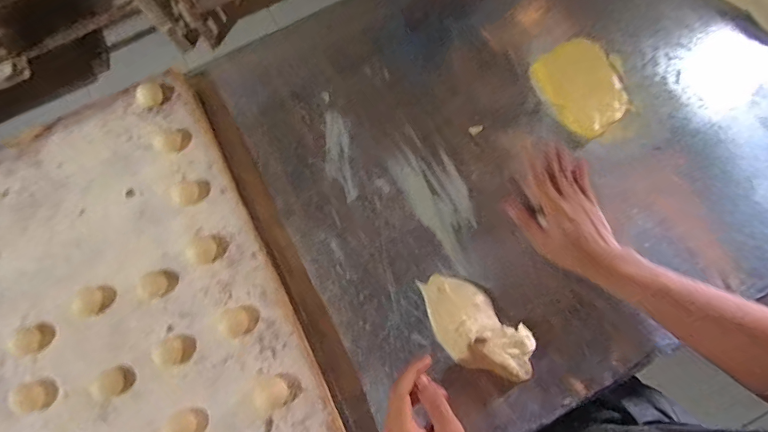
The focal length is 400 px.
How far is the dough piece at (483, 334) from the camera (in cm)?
47.6
